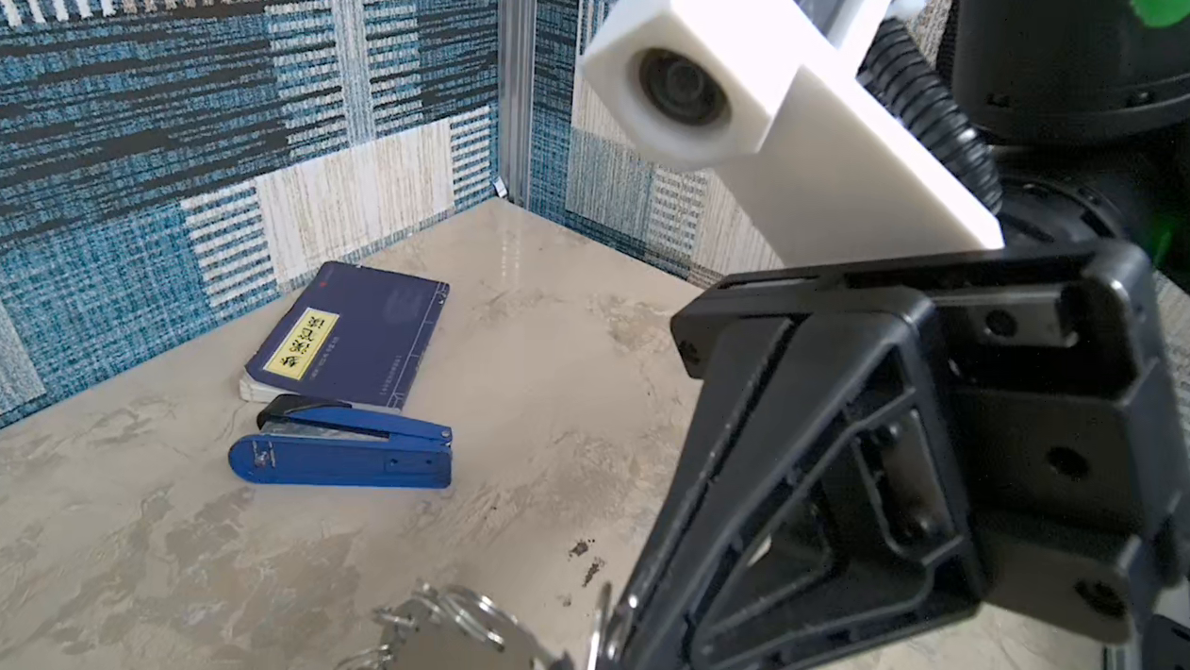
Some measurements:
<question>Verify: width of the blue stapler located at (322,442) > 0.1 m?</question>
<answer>no</answer>
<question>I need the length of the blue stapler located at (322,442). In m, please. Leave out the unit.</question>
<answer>0.145</answer>
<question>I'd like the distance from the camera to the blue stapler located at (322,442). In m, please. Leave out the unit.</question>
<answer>0.449</answer>
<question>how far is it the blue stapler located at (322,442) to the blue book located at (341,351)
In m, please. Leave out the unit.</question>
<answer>0.129</answer>
